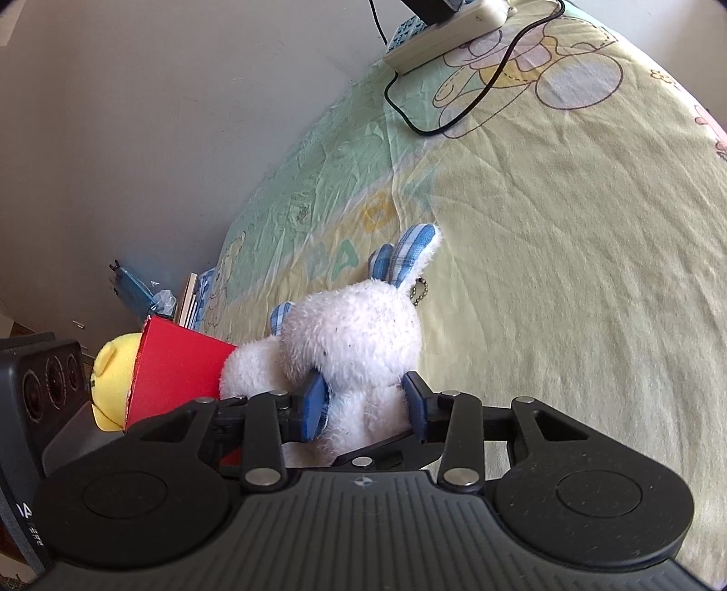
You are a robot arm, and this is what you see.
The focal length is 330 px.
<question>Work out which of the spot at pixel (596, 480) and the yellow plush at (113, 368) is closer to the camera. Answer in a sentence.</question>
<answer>Of the spot at pixel (596, 480) and the yellow plush at (113, 368), the camera is closer to the spot at pixel (596, 480).</answer>
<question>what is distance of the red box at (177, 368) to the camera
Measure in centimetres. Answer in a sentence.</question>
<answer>Seen from the camera, the red box at (177, 368) lies at a depth of 26.6 cm.</answer>
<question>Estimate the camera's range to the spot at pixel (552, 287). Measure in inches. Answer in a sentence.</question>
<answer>In camera coordinates, the spot at pixel (552, 287) has a depth of 5.5 in.</answer>
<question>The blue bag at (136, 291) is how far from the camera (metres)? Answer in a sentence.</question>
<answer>Seen from the camera, the blue bag at (136, 291) lies at a depth of 0.949 m.</answer>
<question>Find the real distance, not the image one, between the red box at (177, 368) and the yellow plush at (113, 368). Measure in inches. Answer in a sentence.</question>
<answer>The distance separating the red box at (177, 368) and the yellow plush at (113, 368) is roughly 2.5 in.</answer>
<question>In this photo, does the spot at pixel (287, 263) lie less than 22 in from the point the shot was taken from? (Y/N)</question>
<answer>Y</answer>
